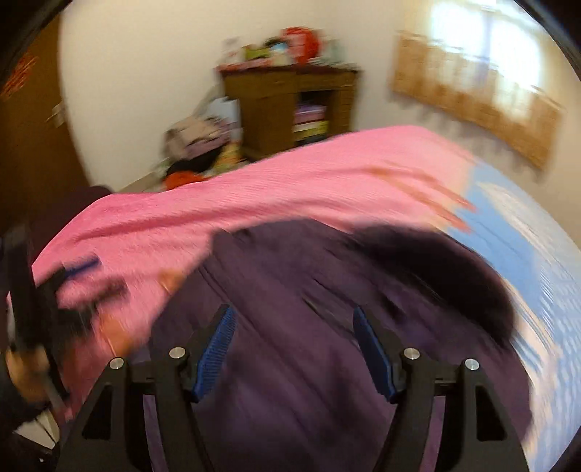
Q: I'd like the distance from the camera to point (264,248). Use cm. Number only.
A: 24.4
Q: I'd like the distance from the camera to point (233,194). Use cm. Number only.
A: 34.5
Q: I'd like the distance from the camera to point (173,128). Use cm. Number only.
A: 118.9
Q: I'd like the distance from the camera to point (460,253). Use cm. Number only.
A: 18.9
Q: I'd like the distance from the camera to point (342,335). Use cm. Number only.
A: 19.4
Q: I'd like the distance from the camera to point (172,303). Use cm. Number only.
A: 20.1
